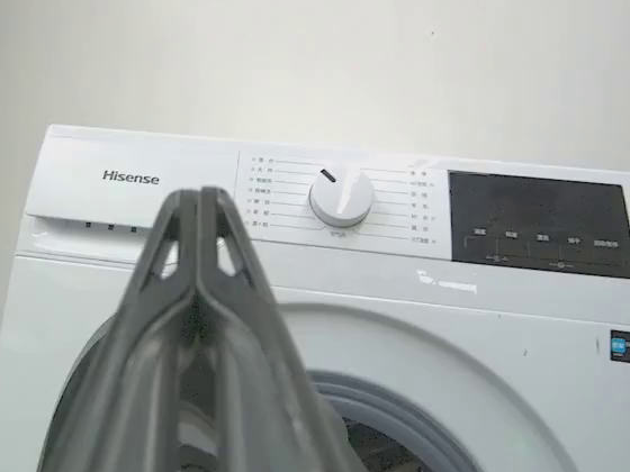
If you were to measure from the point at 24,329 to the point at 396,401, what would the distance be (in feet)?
1.09

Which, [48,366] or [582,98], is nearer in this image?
[48,366]

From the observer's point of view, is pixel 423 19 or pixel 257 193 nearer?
pixel 257 193

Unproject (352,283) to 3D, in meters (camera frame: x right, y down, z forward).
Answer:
(0.030, 0.042, 0.508)

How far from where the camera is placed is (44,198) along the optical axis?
49.2 centimetres

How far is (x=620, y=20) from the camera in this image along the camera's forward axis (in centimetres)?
109.0

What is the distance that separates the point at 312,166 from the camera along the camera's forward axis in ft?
1.75

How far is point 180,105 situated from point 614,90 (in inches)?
31.51

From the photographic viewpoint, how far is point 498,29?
107.2cm

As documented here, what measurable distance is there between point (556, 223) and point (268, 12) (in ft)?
2.35

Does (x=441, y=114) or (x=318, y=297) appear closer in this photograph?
(x=318, y=297)

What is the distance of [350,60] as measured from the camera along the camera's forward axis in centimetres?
104.7

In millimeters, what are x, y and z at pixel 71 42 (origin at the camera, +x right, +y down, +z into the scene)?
(-483, -385, 1006)

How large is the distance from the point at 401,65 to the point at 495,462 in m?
0.74

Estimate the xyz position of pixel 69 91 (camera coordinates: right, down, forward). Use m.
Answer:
(-0.482, -0.281, 1.002)

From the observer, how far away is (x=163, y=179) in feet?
1.68

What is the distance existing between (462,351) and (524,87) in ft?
2.39

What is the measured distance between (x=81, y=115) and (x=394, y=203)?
71.1 centimetres

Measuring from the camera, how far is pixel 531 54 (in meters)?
1.07

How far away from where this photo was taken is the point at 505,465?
0.51 metres

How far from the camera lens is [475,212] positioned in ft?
1.76
